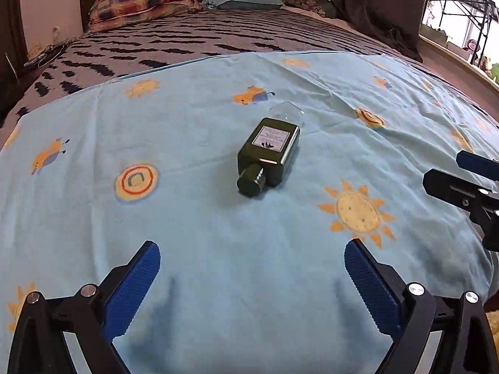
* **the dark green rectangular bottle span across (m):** 0.039
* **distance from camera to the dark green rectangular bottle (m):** 0.178
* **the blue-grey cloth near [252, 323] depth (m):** 0.113
